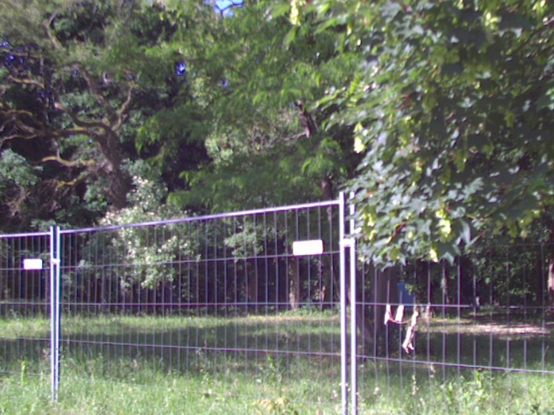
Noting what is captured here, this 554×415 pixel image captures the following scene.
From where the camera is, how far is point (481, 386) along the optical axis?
802 centimetres

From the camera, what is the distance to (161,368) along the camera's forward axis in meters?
9.98

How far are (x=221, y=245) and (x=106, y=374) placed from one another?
22.4 meters

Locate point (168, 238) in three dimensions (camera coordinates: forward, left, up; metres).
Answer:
(28.86, 4.36, -1.23)

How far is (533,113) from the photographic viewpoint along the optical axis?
3.49 m

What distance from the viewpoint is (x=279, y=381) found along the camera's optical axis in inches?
338

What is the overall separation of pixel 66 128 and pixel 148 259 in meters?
10.8

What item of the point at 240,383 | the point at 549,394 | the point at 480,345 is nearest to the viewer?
the point at 549,394

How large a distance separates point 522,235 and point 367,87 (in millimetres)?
1169

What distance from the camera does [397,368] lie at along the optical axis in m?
10.3

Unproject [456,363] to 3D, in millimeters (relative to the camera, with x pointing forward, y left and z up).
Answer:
(10420, -2682, -2259)

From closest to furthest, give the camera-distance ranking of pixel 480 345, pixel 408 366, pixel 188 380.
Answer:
pixel 188 380 < pixel 408 366 < pixel 480 345

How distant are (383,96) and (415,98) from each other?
0.57 m

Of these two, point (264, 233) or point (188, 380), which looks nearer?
point (188, 380)

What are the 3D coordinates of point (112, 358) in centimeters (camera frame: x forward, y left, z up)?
(1203, 279, -250)

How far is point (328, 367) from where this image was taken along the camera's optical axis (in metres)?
10.6

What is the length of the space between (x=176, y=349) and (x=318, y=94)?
387 inches

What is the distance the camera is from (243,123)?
13.5 metres

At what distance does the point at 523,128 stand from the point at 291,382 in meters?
6.04

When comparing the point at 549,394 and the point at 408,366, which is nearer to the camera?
the point at 549,394

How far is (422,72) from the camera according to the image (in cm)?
319

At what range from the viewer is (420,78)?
3.40 metres
